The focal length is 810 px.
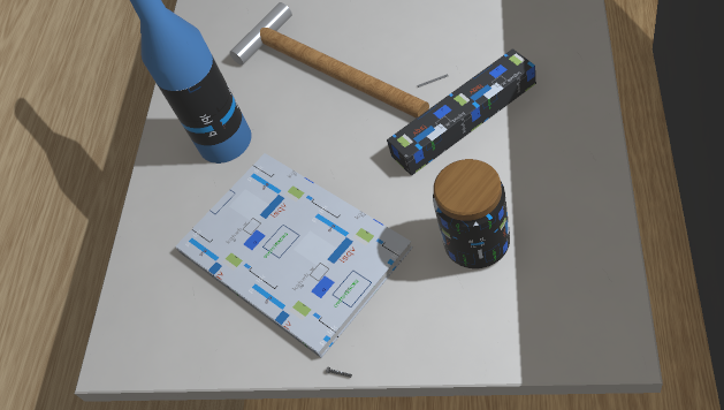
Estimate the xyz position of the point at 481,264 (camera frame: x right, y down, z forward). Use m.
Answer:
(0.134, 0.066, 0.913)

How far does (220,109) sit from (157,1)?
17.0 cm

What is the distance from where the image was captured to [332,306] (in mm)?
923

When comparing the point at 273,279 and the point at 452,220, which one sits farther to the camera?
the point at 273,279

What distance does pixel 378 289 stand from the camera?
939 mm

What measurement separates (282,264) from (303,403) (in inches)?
37.70

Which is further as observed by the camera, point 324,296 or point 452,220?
point 324,296

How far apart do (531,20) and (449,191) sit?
1.265ft

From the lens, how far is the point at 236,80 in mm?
1172

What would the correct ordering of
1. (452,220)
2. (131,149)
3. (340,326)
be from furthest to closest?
(131,149), (340,326), (452,220)

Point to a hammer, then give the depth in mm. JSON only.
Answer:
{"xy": [321, 62], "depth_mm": 1122}

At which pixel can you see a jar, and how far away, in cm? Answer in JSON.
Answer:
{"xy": [472, 213], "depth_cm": 83.2}

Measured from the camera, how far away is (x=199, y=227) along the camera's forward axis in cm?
102.3

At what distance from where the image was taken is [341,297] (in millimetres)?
927

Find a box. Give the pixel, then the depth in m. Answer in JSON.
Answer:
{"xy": [462, 112], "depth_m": 1.006}

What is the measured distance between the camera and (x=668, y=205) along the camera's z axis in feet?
6.32

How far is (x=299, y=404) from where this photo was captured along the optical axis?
72.72 inches

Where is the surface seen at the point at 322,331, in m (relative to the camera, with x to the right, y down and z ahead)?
(-0.044, 0.140, 0.909)

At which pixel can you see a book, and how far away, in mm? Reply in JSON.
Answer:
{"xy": [295, 252], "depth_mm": 973}

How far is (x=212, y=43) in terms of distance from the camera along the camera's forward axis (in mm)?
1225

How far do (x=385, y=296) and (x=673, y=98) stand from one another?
1267 mm
